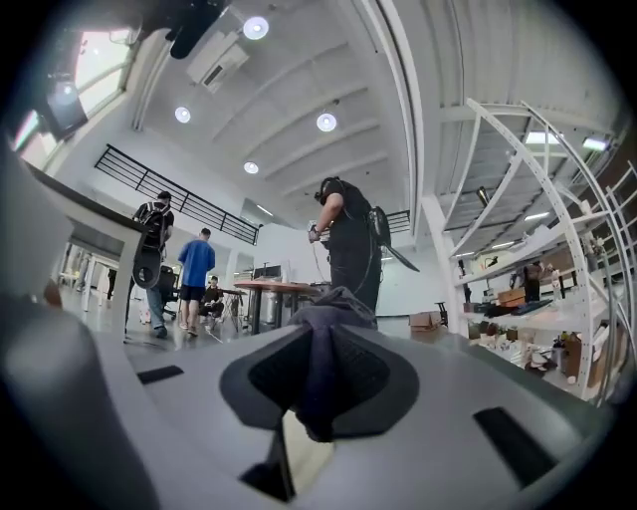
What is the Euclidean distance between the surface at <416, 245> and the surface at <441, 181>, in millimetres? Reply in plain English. The surface at <416, 245> and the surface at <441, 181> sit about 2718 mm from each other.
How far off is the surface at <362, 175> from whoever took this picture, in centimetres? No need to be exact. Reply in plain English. The distance between the lens and the surface at <362, 175> is 612 cm.
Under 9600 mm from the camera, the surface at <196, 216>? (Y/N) Y
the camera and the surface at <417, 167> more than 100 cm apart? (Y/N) Y
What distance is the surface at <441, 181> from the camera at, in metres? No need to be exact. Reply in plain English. Relative to the camera, the surface at <441, 181> sits at a depth of 2.26 m.
